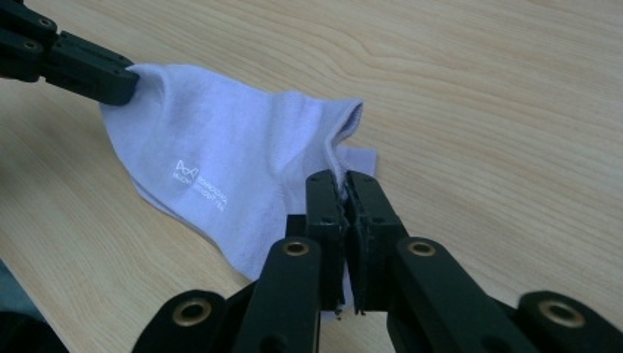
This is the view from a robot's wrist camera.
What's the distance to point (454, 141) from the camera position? approx. 185 mm
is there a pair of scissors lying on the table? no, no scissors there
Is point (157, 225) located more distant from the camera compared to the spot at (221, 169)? yes
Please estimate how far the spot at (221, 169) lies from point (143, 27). approx. 219 mm
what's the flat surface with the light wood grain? a wooden table top
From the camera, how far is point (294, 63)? approx. 237 mm
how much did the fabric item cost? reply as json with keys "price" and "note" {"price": null, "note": "can't tell the price from a photo"}
